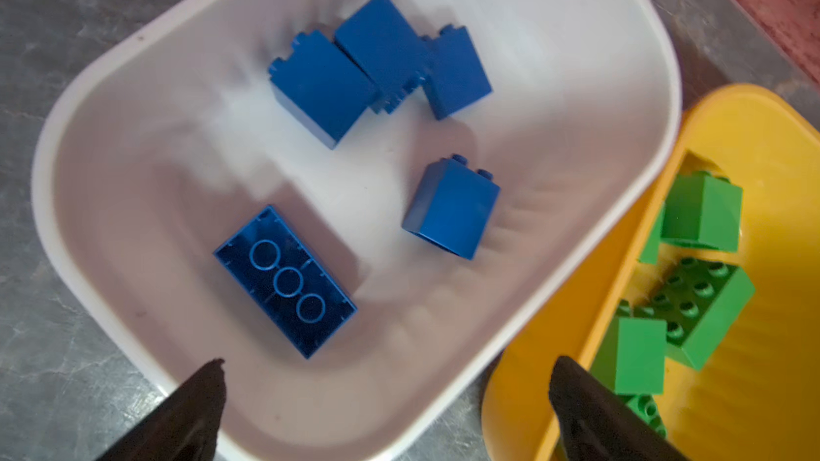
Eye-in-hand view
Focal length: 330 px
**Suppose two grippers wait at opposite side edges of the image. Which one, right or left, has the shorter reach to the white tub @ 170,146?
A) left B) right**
A)

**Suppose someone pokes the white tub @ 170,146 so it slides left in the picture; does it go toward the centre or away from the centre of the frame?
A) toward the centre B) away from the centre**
B)

